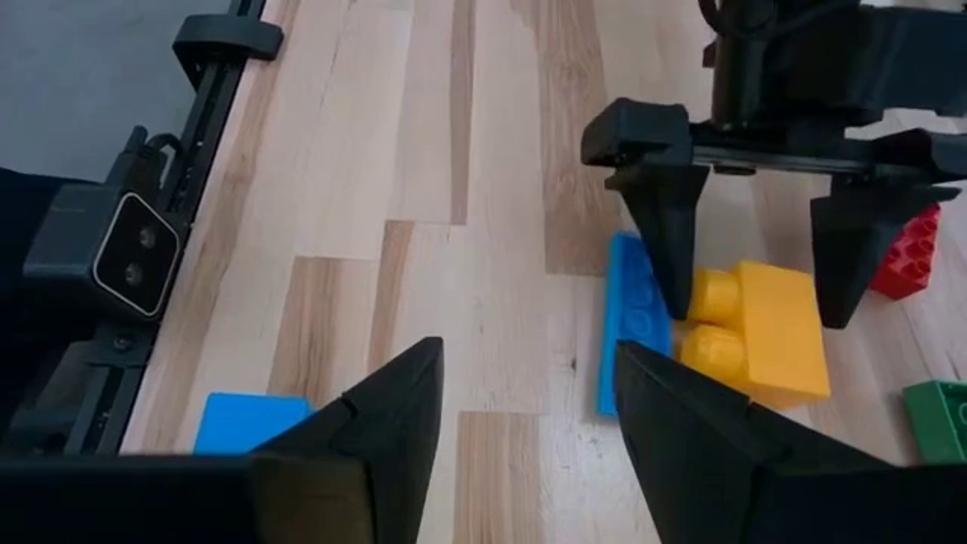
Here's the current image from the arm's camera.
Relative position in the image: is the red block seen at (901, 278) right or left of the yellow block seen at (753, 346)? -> Right.
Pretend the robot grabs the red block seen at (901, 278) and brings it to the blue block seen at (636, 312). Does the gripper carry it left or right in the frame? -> Left.
